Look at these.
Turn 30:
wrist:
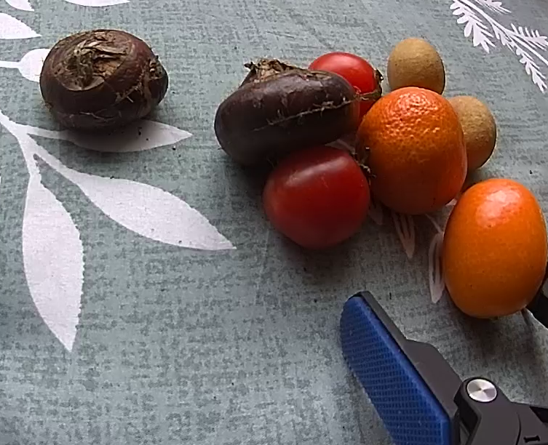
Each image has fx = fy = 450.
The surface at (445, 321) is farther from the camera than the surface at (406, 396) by 44mm.
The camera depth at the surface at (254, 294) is 122mm.
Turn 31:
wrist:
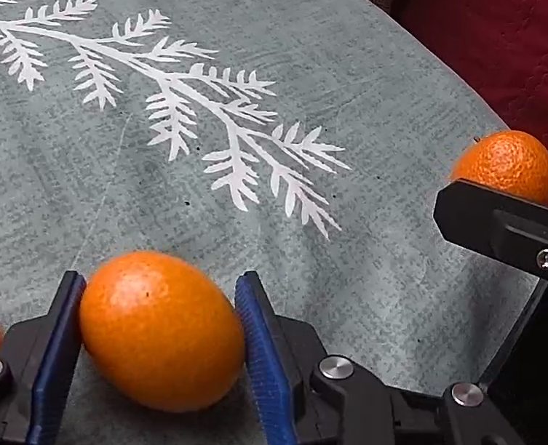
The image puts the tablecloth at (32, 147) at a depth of 142mm.
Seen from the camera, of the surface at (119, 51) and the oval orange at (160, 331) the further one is the surface at (119, 51).
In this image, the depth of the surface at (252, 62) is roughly 212mm.
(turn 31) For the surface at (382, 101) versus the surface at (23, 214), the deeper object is the surface at (382, 101).
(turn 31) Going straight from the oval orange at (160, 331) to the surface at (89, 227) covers 59mm.
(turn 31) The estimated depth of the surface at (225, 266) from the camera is 150mm.
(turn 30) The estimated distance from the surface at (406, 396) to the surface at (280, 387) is 35mm.
